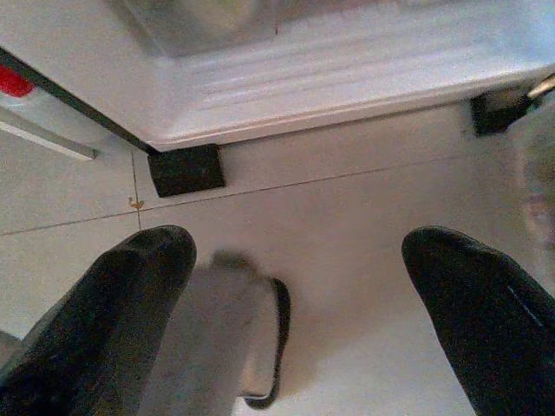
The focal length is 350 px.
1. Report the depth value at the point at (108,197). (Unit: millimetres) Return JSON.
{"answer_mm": 598}
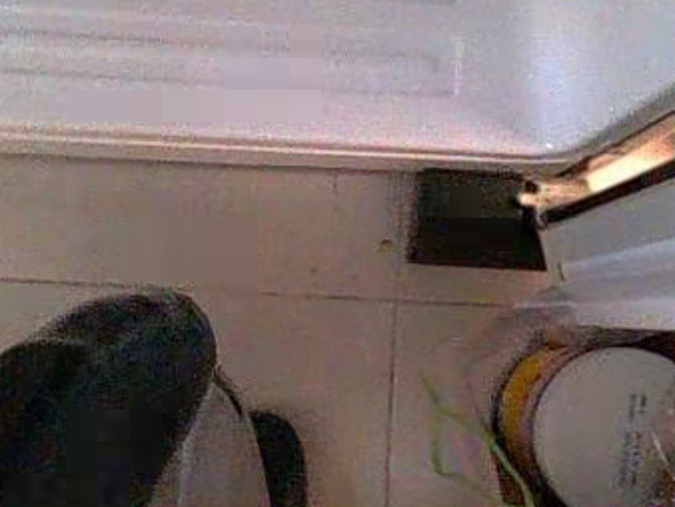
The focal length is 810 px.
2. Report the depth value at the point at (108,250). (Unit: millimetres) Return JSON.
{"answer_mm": 548}
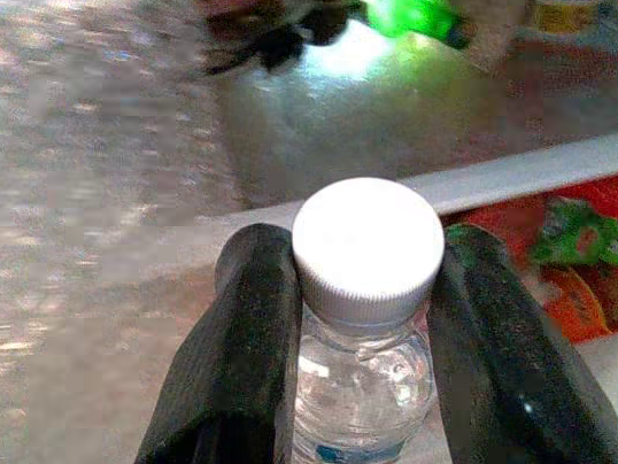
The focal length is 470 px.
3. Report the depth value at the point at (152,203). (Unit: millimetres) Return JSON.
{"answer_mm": 163}
